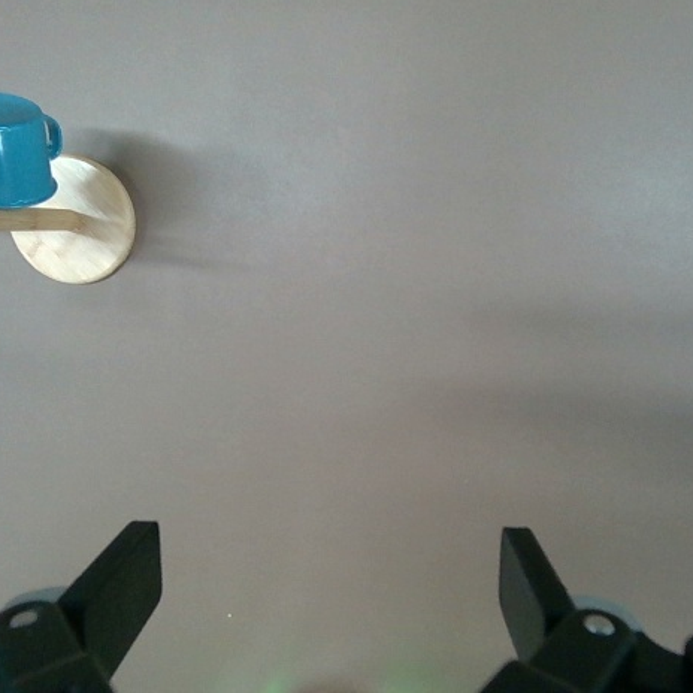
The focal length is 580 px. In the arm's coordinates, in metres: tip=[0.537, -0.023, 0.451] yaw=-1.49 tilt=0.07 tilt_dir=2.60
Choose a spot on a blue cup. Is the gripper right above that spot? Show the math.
Blue cup: pixel (6, 144)
Where the gripper would land: (375, 337)
Offset right in the picture ≈ -0.278 m
Offset up in the picture ≈ 0.177 m
Picture right, in the arm's axes = (cos(yaw), sin(yaw)) = (cos(-1.49), sin(-1.49)) = (0.081, -0.997)
Picture up, in the arm's axes = (-sin(yaw), cos(yaw)) = (0.997, 0.081)
Move = offset right × picture right + offset up × picture up = -0.278 × (0.081, -0.997) + 0.177 × (0.997, 0.081) = (0.154, 0.292) m
Target = tip + move = (0.537, -0.023) + (0.154, 0.292) = (0.691, 0.269) m
Length of the move = √(0.154² + 0.292²) = 0.330 m
Lined up (within 0.02 m)? 0.330 ≥ 0.02, so no
